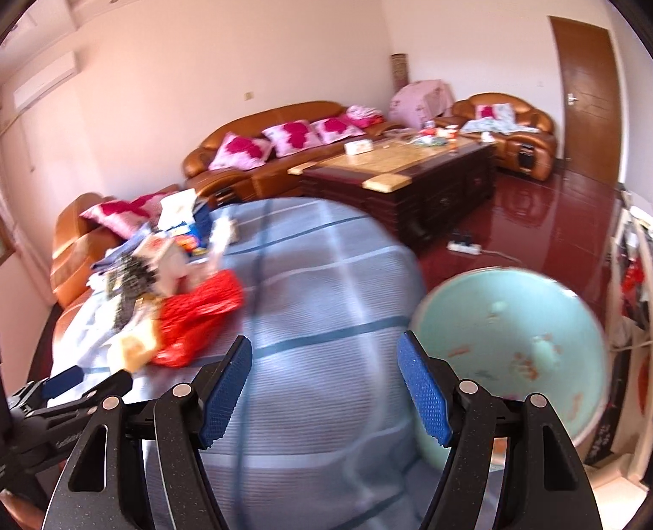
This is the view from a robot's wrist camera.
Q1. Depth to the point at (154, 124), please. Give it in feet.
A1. 6.4 feet.

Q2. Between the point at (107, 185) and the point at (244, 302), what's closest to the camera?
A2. The point at (244, 302).

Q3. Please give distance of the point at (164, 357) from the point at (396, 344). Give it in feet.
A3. 0.7 feet.

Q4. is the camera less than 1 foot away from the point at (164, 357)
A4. Yep.

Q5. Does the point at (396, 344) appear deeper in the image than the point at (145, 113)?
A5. Nope.

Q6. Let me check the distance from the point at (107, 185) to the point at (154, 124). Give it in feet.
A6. 2.6 feet.

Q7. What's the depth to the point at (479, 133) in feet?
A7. 6.4 feet.

